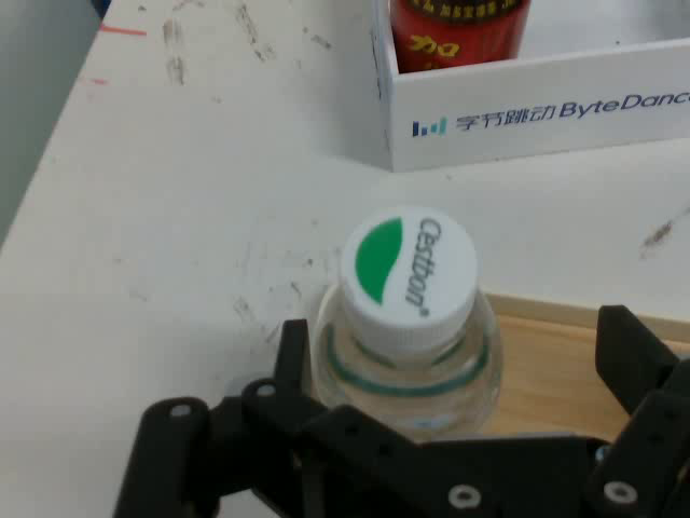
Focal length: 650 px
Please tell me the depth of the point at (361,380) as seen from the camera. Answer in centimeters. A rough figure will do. 16 centimeters
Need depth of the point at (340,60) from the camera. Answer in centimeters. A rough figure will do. 40 centimeters
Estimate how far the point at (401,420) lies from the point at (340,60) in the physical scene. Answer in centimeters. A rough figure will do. 28 centimeters
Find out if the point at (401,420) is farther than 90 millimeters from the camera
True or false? True
